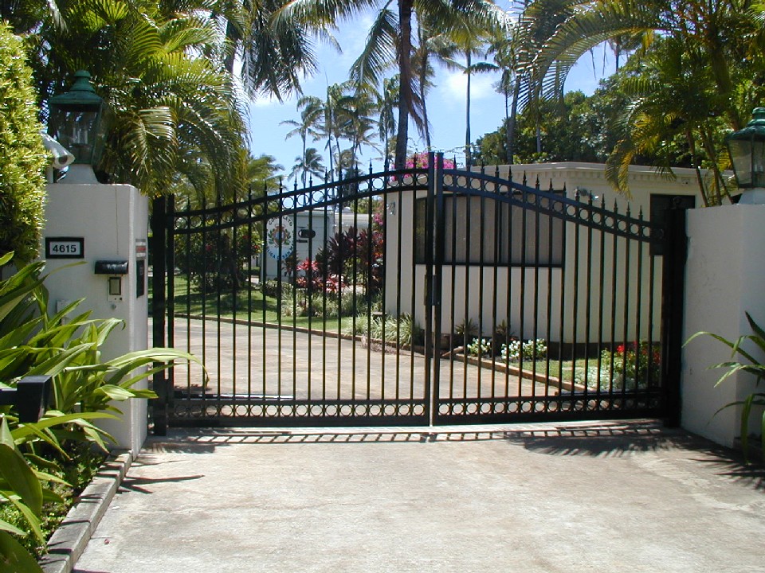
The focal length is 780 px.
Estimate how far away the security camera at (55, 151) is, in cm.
612.9
